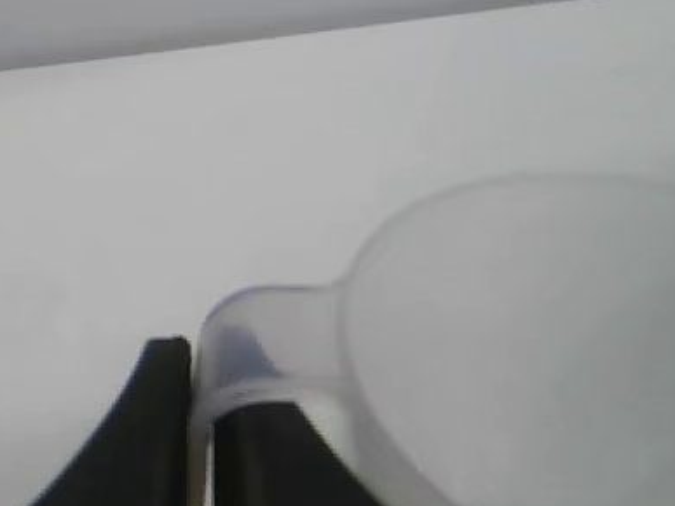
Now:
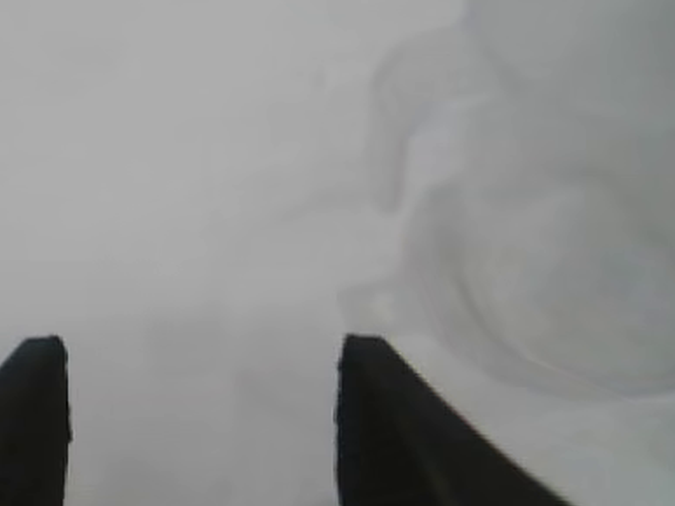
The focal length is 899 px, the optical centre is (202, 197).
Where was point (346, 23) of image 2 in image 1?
[319, 292]
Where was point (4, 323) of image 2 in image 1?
out of view
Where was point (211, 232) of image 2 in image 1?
out of view
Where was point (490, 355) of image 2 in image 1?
out of view
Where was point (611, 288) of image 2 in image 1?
out of view
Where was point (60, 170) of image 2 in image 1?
out of view
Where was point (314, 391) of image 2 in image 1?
out of view
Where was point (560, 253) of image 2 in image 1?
out of view
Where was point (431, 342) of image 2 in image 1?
out of view
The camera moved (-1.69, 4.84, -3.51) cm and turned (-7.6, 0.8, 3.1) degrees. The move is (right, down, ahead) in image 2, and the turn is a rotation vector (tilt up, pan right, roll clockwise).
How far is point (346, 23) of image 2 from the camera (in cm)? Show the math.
In image 1: (319, 292)
Lens distortion: small
Corrected for the turn = (319, 292) rotated by (7.6, -0.8, -3.1) degrees = (307, 166)
Disparity in y = 166 − 23 = 143 px
Pixels from centre = 166 − 197 = -31 px
Depth = (focal length × move down − pixels from centre × move ahead) / disparity = (899 × 4.84 − (-31) × (-3.51)) / 143 = (4351.16 − 108.81) / 143 = 4242.35 / 143 = 29.7 cm
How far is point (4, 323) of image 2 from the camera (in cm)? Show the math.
In image 1: out of view, so can't triangulate
Estimated depth ≈ 22.6 cm
